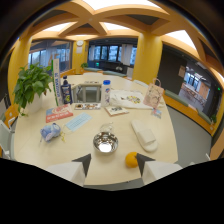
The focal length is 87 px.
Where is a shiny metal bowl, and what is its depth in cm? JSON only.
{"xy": [105, 142], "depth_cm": 41.2}
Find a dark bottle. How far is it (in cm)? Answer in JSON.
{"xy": [66, 91], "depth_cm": 59.4}
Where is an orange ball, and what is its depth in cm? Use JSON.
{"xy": [131, 159], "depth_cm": 31.2}
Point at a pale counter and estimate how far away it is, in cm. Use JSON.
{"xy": [165, 150], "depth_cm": 40.6}
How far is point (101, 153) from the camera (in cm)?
34.3
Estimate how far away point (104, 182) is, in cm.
26.5
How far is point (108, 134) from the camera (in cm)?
40.1
